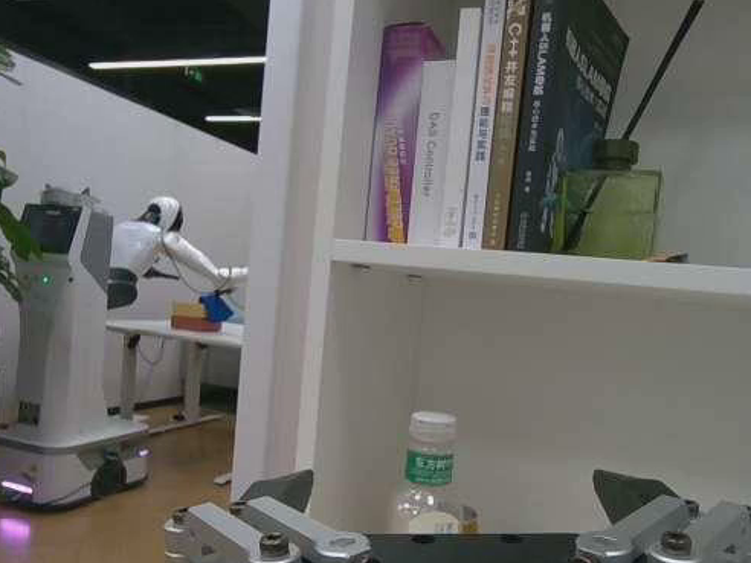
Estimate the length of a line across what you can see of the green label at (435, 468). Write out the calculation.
True size ≈ 3.8 cm
Edges: (407, 466), (452, 470)
Size in the image = √((452 − 407)² + (470 − 466)²) = 45 px
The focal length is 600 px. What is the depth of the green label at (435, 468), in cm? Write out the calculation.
Depth = focal length × true size / size in the image = 600 × 3.8 / 45 = 50.7 cm
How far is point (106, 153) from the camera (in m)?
3.986
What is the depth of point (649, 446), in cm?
64.0
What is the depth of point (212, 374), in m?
4.595
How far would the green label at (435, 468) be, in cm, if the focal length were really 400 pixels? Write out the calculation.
Depth = focal length × true size / size in the image = 400 × 3.8 / 45 = 33.8 cm
